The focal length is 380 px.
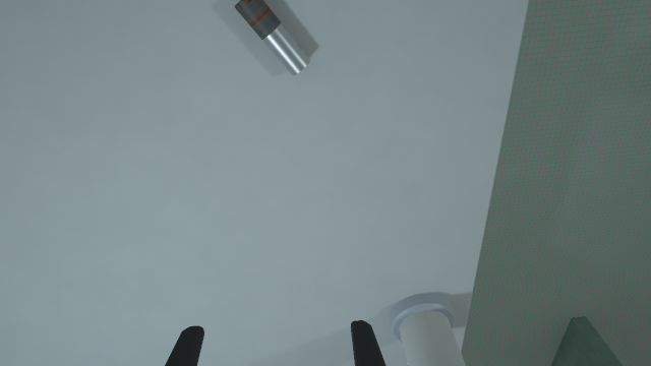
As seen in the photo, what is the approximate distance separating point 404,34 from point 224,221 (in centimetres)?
27.0

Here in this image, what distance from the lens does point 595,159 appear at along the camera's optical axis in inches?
61.39

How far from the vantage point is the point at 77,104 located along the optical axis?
346 mm

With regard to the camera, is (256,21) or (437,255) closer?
(256,21)

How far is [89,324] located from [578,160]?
68.18 inches

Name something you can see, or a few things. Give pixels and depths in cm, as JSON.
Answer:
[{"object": "battery", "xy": [274, 35], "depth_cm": 30.4}]

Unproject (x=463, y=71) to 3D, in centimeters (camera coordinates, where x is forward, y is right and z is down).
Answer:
(35.1, 12.7, -10.3)

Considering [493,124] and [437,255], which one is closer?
[493,124]

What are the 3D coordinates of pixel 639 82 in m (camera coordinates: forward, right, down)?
(1.387, 1.143, -0.365)

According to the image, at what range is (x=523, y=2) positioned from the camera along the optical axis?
321 millimetres

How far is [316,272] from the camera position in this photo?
48.3cm

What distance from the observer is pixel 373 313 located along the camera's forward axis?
0.534 metres

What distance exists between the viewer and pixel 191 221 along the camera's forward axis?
426 mm

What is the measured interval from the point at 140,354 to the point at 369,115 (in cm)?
47.8

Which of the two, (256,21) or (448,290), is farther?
(448,290)

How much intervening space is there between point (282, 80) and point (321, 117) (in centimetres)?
5.1

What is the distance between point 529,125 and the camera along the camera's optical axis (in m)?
1.456

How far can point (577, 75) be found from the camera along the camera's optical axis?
1358mm
